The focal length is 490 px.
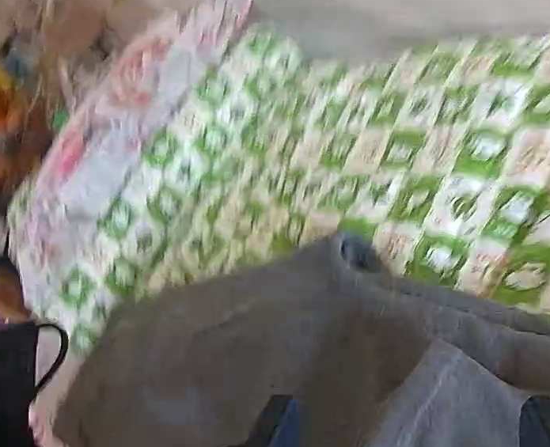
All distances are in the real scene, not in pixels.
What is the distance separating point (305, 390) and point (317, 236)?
0.477 feet

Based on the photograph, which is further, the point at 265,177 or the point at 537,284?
the point at 265,177

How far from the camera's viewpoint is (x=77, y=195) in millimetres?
515

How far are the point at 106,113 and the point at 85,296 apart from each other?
0.203 metres

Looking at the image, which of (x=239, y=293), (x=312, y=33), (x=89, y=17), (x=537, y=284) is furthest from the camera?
(x=89, y=17)

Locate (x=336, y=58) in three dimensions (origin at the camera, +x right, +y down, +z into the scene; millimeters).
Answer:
(72, -216, 613)

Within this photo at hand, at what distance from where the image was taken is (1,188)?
1785mm

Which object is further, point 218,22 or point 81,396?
point 218,22

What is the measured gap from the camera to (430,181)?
0.331 m

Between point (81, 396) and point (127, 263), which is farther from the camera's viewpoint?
point (127, 263)

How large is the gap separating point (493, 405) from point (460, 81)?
283 millimetres

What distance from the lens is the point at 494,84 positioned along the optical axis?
33.4cm

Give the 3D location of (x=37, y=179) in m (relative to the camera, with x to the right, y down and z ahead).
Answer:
(-0.295, -0.059, 0.547)

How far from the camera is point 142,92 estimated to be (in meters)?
0.523

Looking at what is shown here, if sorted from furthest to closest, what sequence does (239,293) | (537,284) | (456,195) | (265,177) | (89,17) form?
(89,17) → (265,177) → (239,293) → (456,195) → (537,284)

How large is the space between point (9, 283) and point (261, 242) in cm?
118.8

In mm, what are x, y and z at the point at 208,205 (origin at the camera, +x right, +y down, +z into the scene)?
(-75, -21, 544)

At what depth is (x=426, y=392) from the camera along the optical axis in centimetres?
16.3

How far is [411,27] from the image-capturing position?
498mm

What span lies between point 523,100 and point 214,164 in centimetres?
35.5

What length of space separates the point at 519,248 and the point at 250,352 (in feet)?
0.604

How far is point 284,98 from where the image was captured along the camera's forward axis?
1.859 ft

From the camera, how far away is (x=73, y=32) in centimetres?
152.5
